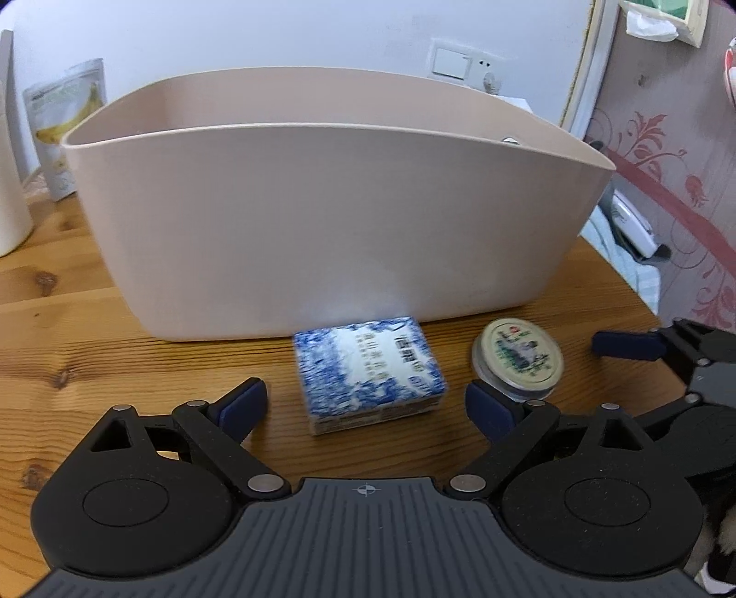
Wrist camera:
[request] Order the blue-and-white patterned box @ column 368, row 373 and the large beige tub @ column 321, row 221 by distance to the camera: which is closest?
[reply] Should be the large beige tub.
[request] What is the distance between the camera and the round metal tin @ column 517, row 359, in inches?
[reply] The camera is 6.6 in from the round metal tin @ column 517, row 359.
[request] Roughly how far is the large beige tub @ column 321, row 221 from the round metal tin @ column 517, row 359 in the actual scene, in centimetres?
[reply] My estimate is 12.2 cm.
